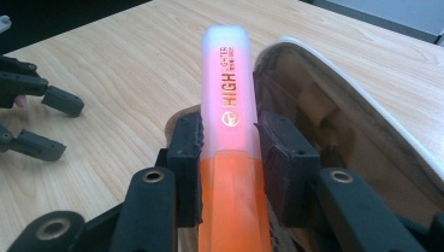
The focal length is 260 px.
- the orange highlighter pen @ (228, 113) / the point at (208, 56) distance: 4 cm
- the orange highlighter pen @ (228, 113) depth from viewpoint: 10 cm
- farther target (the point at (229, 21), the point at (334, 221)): the point at (229, 21)
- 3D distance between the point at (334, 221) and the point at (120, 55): 39 cm
